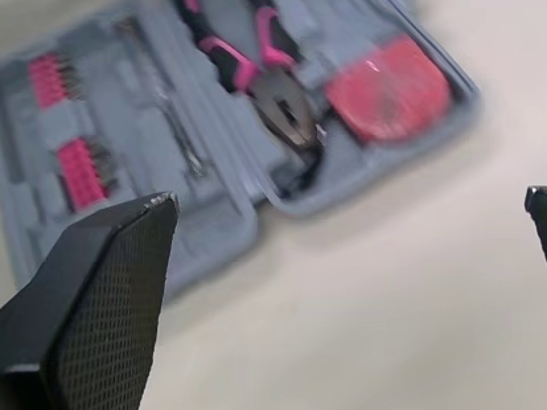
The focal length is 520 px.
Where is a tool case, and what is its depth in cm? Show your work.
Pixel: (72, 103)
Edge pixels: (2, 219), (413, 16)
Apparent span = sqrt((413 - 2)**2 + (219 - 16)**2) = 458 px
Physical span ~ 25.0 cm
Distance = focal length * physical span / apparent span = 520 * 25.0 / 458 = 28.4 cm
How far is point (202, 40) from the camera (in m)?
0.32
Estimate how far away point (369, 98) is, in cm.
26.6
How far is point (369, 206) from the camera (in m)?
0.26
